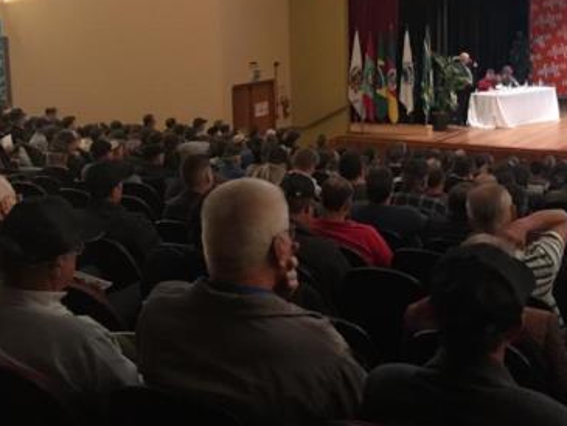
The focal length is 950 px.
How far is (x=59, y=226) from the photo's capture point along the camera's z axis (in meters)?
2.46

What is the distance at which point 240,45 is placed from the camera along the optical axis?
14.7 m

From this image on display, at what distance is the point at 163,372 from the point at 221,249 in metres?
0.32

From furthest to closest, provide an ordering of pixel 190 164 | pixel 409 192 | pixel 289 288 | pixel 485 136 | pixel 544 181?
pixel 485 136, pixel 544 181, pixel 409 192, pixel 190 164, pixel 289 288

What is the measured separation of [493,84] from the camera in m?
15.2

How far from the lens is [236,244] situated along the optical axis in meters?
2.19

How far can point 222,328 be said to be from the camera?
2.18m

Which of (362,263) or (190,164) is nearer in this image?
(362,263)

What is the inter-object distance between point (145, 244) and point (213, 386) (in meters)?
2.38

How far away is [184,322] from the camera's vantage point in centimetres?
224

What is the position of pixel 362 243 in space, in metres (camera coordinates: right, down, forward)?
(0.36, 0.13, 4.28)

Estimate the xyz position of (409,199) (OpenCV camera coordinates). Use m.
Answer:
(0.80, -0.09, 6.06)

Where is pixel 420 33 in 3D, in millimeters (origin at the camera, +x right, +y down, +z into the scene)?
(2320, -3043, 15947)

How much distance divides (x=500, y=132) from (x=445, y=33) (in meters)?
2.76

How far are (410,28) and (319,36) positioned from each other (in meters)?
1.56

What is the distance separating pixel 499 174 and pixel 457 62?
347 inches

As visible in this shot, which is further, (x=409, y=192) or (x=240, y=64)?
(x=240, y=64)

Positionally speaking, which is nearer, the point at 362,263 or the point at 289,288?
the point at 289,288

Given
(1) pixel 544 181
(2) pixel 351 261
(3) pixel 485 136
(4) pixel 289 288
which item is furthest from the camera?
(3) pixel 485 136

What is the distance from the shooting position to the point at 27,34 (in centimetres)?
1419

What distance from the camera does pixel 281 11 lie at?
1583 centimetres

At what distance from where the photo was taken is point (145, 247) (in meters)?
4.48

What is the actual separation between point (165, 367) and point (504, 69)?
46.5 feet
